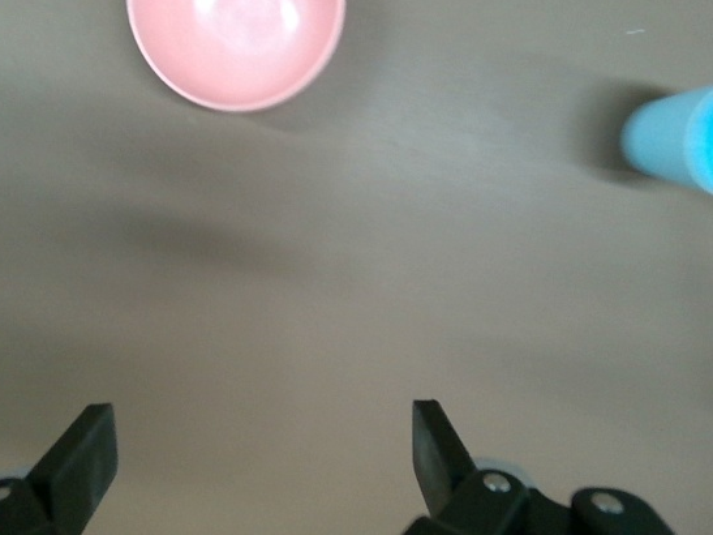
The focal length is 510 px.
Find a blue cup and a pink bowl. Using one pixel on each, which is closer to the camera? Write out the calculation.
Blue cup: pixel (678, 138), depth ≈ 31.1 cm
Pink bowl: pixel (237, 4), depth ≈ 35.5 cm
Depths: 31.1 < 35.5
Closer: blue cup
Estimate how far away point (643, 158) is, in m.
0.355
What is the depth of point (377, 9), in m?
0.363
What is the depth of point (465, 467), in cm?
11.3
